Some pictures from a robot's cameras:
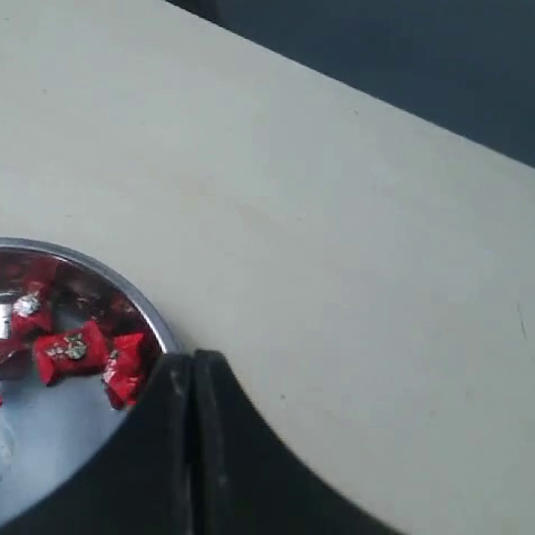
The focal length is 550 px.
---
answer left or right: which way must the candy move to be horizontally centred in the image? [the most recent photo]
Right
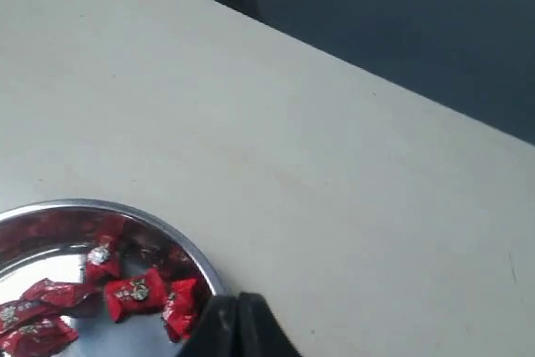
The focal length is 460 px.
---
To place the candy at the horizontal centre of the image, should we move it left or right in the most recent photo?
Right
